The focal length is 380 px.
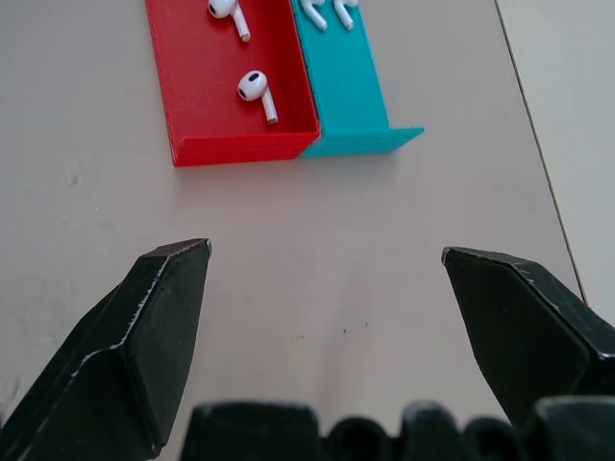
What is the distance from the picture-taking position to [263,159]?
209 millimetres

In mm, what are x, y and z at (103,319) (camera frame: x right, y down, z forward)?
(-32, 14, 61)

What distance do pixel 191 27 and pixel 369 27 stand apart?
0.127m

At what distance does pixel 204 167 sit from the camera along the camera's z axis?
7.78 inches

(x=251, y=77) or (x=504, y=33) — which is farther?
(x=504, y=33)

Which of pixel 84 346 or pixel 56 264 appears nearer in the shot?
pixel 84 346

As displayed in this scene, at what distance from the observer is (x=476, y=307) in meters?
0.087

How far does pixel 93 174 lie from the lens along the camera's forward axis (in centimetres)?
17.5

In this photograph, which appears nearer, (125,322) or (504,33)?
(125,322)

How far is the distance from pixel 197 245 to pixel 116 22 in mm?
168

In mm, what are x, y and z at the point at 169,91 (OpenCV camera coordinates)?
(-69, -72, 196)

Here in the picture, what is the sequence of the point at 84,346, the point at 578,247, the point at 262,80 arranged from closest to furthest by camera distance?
1. the point at 84,346
2. the point at 262,80
3. the point at 578,247

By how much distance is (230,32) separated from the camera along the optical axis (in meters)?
0.221

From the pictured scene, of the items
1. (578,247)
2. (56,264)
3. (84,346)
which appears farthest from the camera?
(578,247)

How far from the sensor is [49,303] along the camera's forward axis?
157 mm

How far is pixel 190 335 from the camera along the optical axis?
0.083 meters

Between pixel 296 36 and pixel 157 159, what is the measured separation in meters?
0.101

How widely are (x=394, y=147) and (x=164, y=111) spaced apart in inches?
5.38

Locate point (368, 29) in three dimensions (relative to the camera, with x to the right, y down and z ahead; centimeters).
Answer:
(4.7, -14.3, 26.7)

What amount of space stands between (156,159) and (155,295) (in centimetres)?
13.9

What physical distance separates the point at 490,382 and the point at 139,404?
71mm

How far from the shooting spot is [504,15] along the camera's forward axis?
34.5cm

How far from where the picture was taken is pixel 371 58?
258mm
